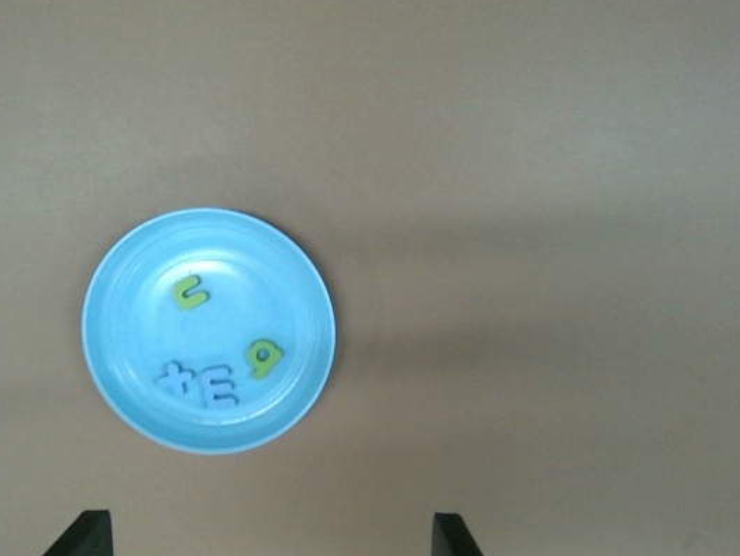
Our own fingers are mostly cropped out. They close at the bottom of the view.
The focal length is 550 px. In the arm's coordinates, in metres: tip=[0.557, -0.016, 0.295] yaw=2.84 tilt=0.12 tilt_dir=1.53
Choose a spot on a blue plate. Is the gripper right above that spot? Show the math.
Blue plate: pixel (133, 318)
Where the gripper would land: (282, 341)
Gap right in the image ≈ -0.122 m
Gap up in the image ≈ 0.023 m
Image right, in the arm's axes = (cos(yaw), sin(yaw)) = (cos(2.84), sin(2.84)) = (-0.955, 0.297)
Image up, in the arm's axes = (-sin(yaw), cos(yaw)) = (-0.297, -0.955)
Move = gap right × image right + gap up × image up = -0.122 × (-0.955, 0.297) + 0.023 × (-0.297, -0.955) = (0.110, -0.058) m
New position = tip + move = (0.557, -0.016) + (0.110, -0.058) = (0.667, -0.074) m
Distance to move = √(0.110² + (-0.058)²) = 0.124 m
Lined up (within 0.02 m)? 0.124 ≥ 0.02, so no
